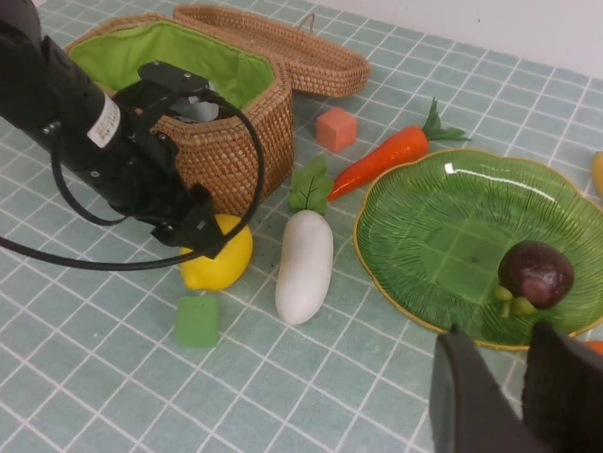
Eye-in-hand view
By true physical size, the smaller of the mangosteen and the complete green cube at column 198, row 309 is the complete green cube.
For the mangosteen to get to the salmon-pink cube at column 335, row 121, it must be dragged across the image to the left.
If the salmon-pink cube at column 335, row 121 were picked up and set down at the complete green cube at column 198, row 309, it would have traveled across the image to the left.
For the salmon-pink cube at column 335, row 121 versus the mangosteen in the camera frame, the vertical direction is up.
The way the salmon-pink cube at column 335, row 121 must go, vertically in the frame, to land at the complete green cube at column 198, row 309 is down.
